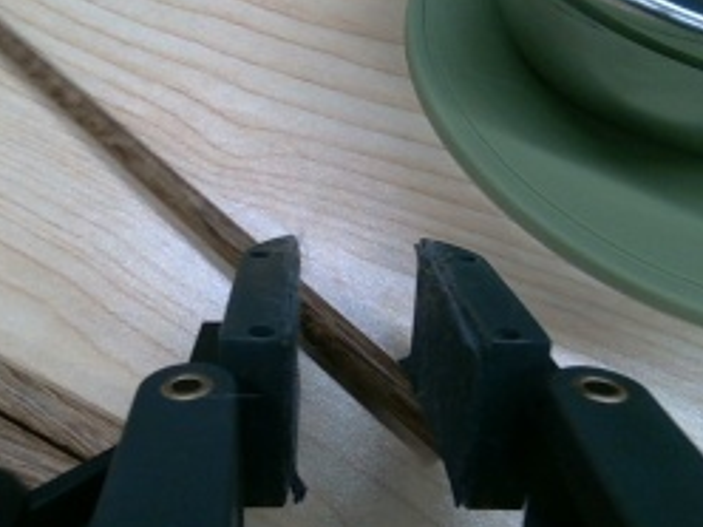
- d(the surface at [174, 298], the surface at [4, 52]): 8.4 cm.
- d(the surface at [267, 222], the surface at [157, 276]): 2.4 cm.
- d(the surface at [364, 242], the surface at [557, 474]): 6.6 cm.
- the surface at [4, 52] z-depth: 14.5 cm.
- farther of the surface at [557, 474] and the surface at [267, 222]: The surface at [267, 222].
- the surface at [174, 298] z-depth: 11.4 cm.
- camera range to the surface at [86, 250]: 11.8 cm.
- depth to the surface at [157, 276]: 11.6 cm.
